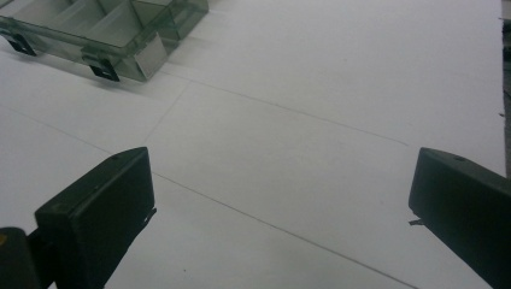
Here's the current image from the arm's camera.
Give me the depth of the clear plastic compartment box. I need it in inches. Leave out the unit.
9.7
